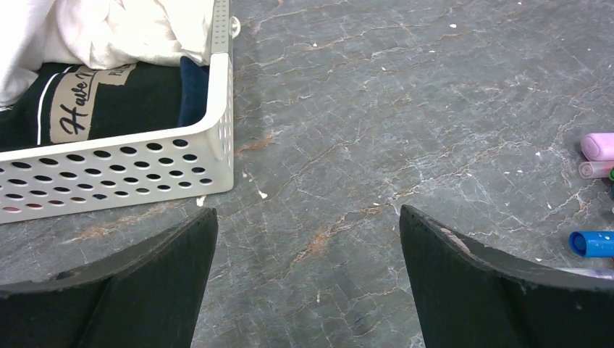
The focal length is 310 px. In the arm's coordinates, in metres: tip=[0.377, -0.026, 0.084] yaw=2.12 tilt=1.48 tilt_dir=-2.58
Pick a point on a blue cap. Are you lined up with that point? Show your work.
Blue cap: at (591, 243)
Spot straight below the gripper: (314, 265)
Gap right in the image ≈ 0.173 m
Gap up in the image ≈ 0.004 m
Image right, in the arm's axes = (cos(yaw), sin(yaw)) = (cos(2.12), sin(2.12)) = (-0.522, 0.853)
Image up, in the arm's axes = (-sin(yaw), cos(yaw)) = (-0.853, -0.522)
Move = gap right × image right + gap up × image up = 0.173 × (-0.522, 0.853) + 0.004 × (-0.853, -0.522) = (-0.094, 0.145) m
New position = tip + move = (0.377, -0.026) + (-0.094, 0.145) = (0.283, 0.119) m
Length of the move = √((-0.094)² + 0.145²) = 0.173 m
Lined up (within 0.02 m)? 0.173 ≥ 0.02, so no
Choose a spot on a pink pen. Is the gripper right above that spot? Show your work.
Pink pen: at (597, 141)
Spot straight below the gripper: (314, 265)
Gap right in the image ≈ 0.218 m
Gap up in the image ≈ 0.085 m
Image right, in the arm's axes = (cos(yaw), sin(yaw)) = (cos(2.12), sin(2.12)) = (-0.522, 0.853)
Image up, in the arm's axes = (-sin(yaw), cos(yaw)) = (-0.853, -0.522)
Move = gap right × image right + gap up × image up = 0.218 × (-0.522, 0.853) + 0.085 × (-0.853, -0.522) = (-0.186, 0.142) m
New position = tip + move = (0.377, -0.026) + (-0.186, 0.142) = (0.191, 0.116) m
Length of the move = √((-0.186)² + 0.142²) = 0.234 m
Lined up (within 0.02 m)? 0.234 ≥ 0.02, so no
